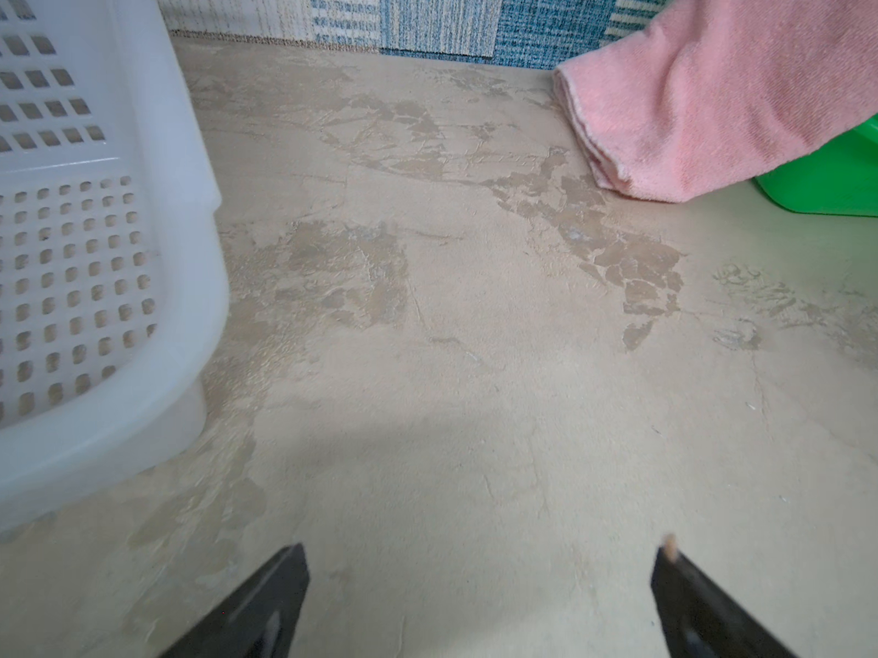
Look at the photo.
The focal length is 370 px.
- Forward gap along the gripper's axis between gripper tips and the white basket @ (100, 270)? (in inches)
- Around 5.1 in forward.
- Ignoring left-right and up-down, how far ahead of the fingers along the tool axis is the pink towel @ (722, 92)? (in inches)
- Close to 11.6 in.
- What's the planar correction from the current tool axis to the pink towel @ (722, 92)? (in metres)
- It's 0.210 m to the right and 0.108 m up.
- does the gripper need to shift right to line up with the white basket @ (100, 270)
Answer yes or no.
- No
